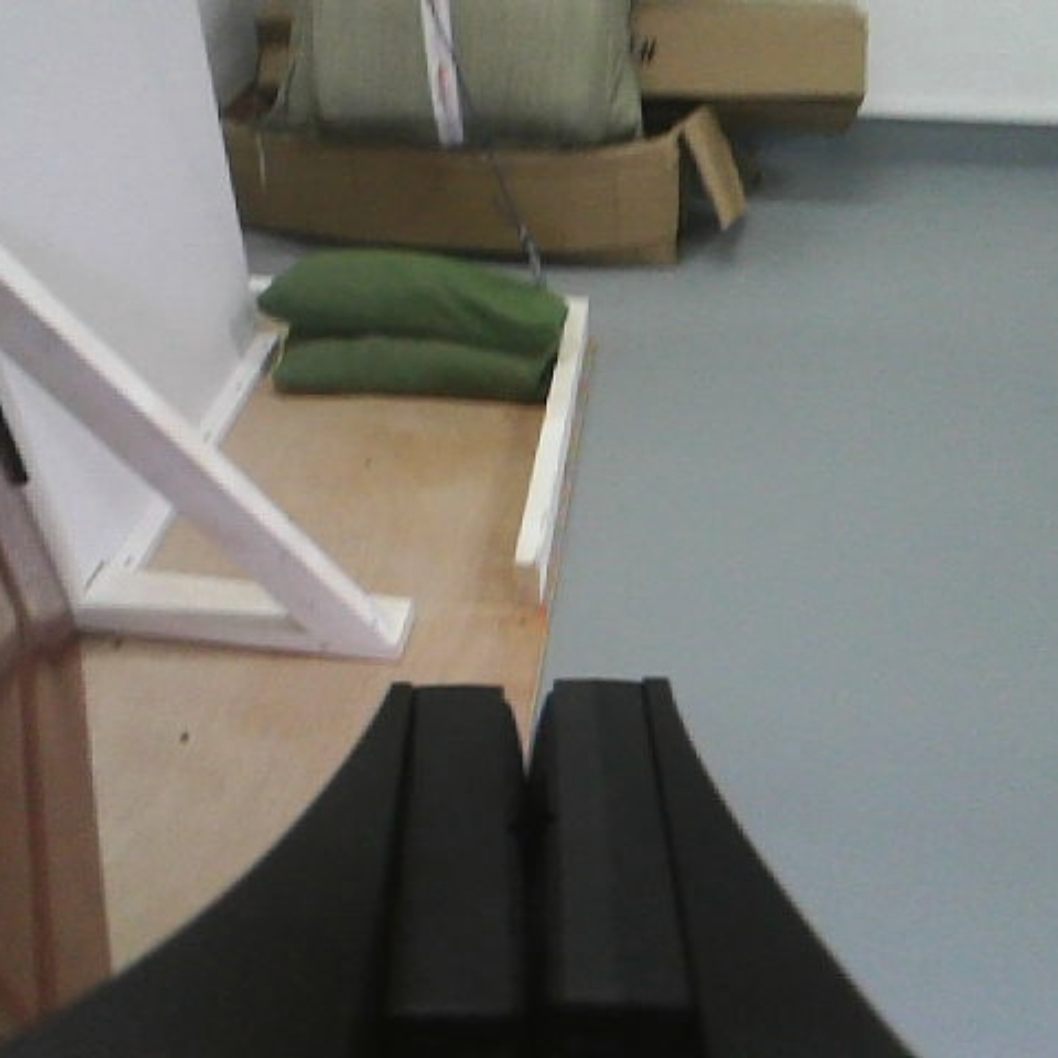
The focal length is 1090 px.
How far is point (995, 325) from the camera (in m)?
1.90
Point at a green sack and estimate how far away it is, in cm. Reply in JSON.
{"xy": [340, 292], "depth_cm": 165.8}
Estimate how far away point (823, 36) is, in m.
2.07
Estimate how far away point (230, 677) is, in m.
1.27
